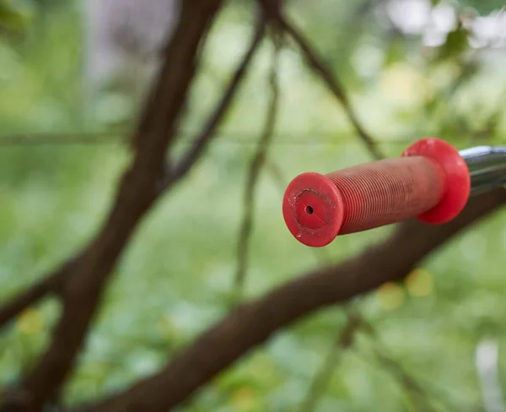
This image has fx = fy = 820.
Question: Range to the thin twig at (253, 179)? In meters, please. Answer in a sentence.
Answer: From the viewpoint of this photo, the thin twig at (253, 179) is 0.855 m away.

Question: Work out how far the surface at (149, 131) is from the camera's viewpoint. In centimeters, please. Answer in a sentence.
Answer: In this image, the depth of the surface at (149, 131) is roughly 81.0 cm.

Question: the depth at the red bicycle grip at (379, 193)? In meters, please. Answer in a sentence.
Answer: Looking through the camera, the red bicycle grip at (379, 193) is about 0.439 m away.

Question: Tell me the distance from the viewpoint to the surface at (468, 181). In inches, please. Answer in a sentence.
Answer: The surface at (468, 181) has a depth from the camera of 18.8 in.

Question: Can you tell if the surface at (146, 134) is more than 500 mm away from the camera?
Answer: Yes.

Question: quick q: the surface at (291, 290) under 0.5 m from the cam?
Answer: No.

